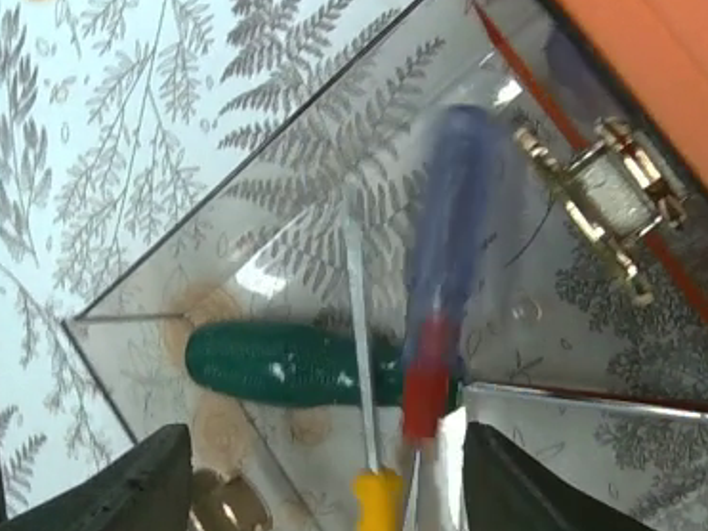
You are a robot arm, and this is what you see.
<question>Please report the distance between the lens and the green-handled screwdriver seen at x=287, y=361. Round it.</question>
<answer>10 inches.</answer>
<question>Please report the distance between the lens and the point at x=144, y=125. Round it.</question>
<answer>12 inches.</answer>
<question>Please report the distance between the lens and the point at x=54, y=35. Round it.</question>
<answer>13 inches.</answer>
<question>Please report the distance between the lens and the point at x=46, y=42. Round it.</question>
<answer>13 inches.</answer>
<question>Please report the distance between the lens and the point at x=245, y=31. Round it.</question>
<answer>12 inches.</answer>
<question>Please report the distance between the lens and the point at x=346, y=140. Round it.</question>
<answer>11 inches.</answer>
